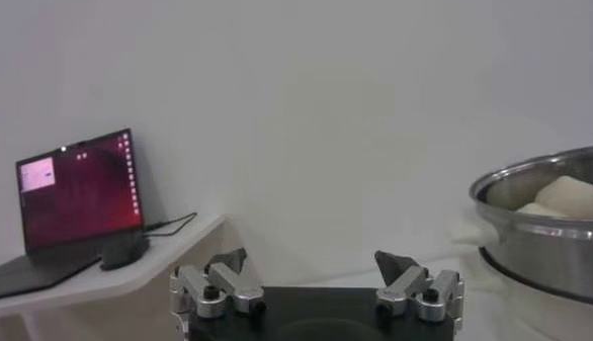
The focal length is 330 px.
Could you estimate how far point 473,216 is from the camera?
38.1 cm

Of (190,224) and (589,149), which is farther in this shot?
(190,224)

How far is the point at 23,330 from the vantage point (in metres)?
0.939

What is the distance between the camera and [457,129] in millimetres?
662

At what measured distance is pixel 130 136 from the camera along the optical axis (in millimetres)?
777

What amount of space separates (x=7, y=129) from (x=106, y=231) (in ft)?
1.376

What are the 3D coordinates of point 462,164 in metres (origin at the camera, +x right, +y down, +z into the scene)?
(0.338, -0.012, 0.670)

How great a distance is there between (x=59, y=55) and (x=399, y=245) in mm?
933

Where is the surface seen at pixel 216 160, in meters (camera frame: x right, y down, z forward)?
(-0.187, -0.023, 0.777)

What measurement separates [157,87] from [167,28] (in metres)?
0.134

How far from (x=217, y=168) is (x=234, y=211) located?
11.0 cm

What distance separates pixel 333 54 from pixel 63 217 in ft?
2.467

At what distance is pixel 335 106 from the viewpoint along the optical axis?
0.707 meters

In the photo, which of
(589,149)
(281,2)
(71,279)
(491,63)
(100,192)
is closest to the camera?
(589,149)

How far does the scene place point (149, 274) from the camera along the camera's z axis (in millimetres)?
502

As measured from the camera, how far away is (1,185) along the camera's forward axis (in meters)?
0.909

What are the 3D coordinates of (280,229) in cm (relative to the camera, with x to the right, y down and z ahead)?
(-3.6, 13.5, 76.9)

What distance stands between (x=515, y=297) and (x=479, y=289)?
0.037 metres

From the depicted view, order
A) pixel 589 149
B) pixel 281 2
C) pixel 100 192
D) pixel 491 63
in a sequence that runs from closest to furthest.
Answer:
1. pixel 589 149
2. pixel 491 63
3. pixel 281 2
4. pixel 100 192

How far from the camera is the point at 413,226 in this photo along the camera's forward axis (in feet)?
2.323

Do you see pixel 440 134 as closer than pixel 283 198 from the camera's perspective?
Yes

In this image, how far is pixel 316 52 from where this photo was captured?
700 millimetres

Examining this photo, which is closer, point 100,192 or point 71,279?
point 71,279
